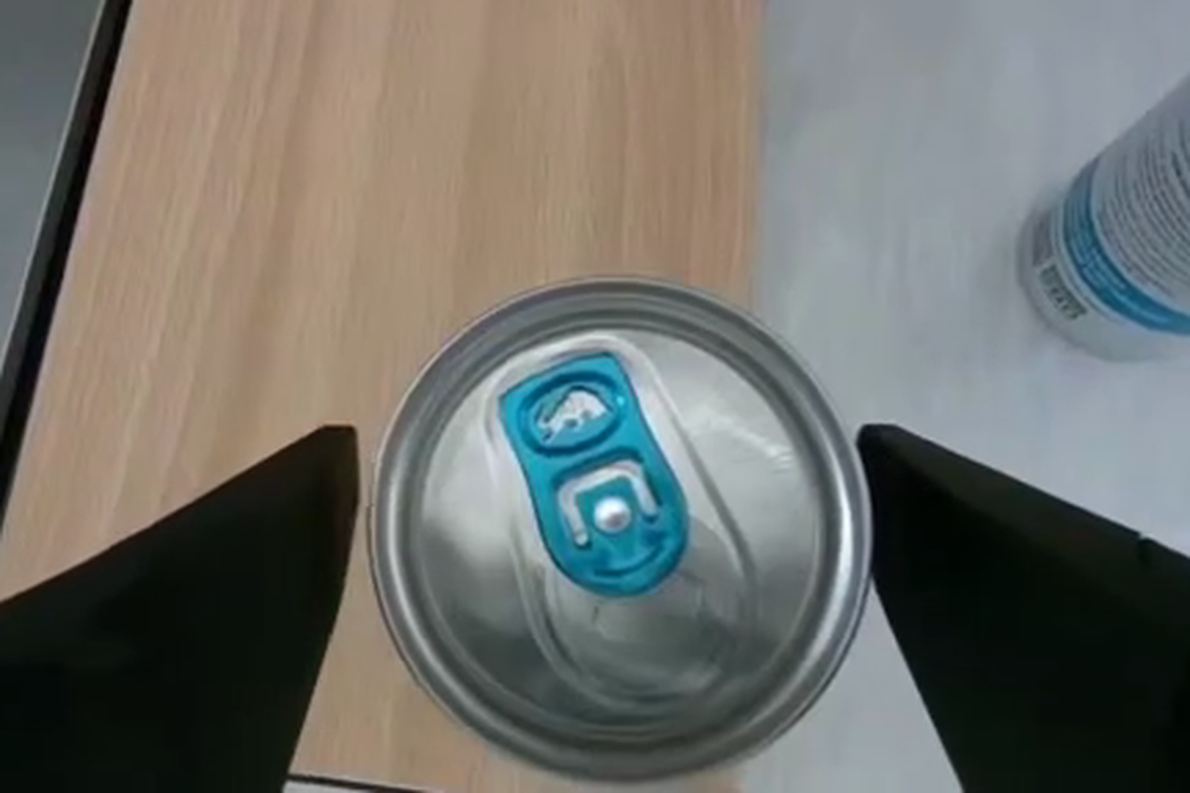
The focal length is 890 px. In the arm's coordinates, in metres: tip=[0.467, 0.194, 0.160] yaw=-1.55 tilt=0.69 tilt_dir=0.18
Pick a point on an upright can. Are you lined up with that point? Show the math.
Upright can: pixel (621, 532)
Going straight down, the gripper lands at: (597, 461)
Error right in the image ≈ 0.004 m
Error up in the image ≈ -0.010 m
Image right, in the arm's axes = (cos(yaw), sin(yaw)) = (cos(-1.55), sin(-1.55)) = (0.021, -1.000)
Image up, in the arm's axes = (-sin(yaw), cos(yaw)) = (1.000, 0.021)
Move = error right × image right + error up × image up = 0.004 × (0.021, -1.000) + (-0.010) × (1.000, 0.021) = (-0.010, -0.004) m
New position = tip + move = (0.467, 0.194) + (-0.010, -0.004) = (0.457, 0.190) m
Length of the move = √((-0.010)² + (-0.004)²) = 0.011 m
Lined up (within 0.02 m)? 0.011 < 0.02, so yes
